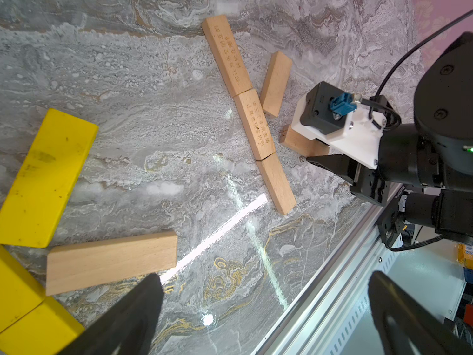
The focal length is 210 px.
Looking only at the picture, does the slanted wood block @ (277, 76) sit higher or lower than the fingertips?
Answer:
Higher
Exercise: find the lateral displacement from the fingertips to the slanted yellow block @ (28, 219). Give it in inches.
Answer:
6.4 in to the left
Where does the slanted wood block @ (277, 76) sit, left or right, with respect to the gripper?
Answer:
Right
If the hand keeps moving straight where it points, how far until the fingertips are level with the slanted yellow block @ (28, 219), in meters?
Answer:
0.052 m
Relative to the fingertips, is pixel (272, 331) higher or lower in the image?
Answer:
Lower
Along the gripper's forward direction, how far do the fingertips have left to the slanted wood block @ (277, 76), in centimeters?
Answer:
22.0 cm
